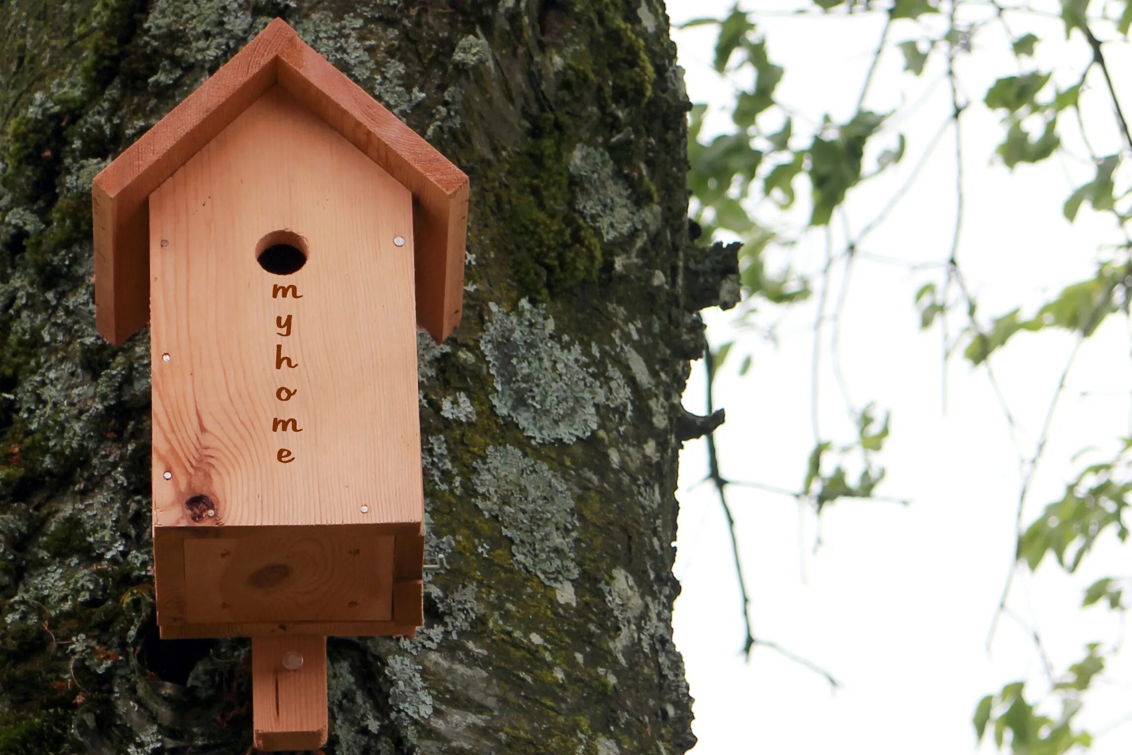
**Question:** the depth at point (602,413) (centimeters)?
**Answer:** About 145.7 centimeters.

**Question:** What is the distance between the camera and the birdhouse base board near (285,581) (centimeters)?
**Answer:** That's 118.5 centimeters.

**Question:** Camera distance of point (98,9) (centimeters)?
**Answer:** I'd say 149.3 centimeters.

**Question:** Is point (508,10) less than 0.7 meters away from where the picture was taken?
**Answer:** No

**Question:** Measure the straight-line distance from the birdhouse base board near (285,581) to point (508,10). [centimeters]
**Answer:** ~52.3 centimeters

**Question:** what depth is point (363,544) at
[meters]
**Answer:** Approximately 1.167 meters.

